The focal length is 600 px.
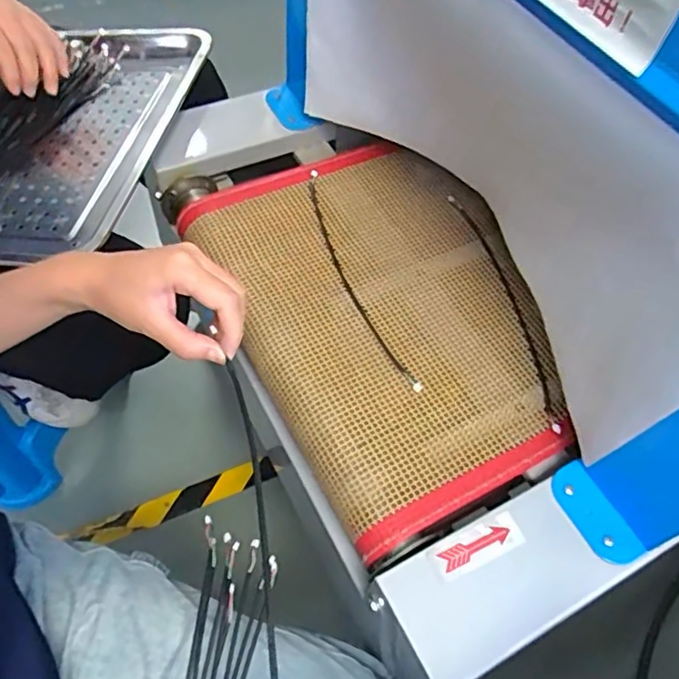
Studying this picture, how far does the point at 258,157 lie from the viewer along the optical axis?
2.155 feet

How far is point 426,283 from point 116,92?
43.5 centimetres

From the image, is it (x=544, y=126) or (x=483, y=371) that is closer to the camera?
(x=544, y=126)

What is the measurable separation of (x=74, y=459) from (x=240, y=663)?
0.713 metres

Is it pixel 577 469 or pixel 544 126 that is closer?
pixel 544 126

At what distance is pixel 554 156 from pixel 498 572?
29.0 cm

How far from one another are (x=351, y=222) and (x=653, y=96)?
1.144 feet

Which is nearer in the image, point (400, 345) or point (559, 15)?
point (559, 15)

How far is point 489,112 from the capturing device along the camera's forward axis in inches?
17.28

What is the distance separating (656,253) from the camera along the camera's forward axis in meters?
0.353

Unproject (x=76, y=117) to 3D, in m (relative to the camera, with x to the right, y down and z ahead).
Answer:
(-0.299, -0.252, 0.680)

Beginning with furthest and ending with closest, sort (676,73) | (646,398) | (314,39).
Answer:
1. (314,39)
2. (646,398)
3. (676,73)

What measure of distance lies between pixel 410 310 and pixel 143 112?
390 mm

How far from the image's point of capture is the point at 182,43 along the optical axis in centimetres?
71.7

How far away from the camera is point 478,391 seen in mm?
519

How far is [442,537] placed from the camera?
0.436 meters

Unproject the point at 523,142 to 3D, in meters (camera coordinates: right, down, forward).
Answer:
(0.130, -0.140, 0.424)

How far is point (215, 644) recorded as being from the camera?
1.481 feet

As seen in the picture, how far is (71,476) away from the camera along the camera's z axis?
3.384ft

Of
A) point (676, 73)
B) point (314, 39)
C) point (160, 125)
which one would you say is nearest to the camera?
point (676, 73)

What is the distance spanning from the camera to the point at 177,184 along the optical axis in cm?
63.2

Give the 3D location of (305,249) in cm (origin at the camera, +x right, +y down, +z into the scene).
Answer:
(-3.4, -8.9, 59.3)

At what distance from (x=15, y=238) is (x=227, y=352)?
315mm
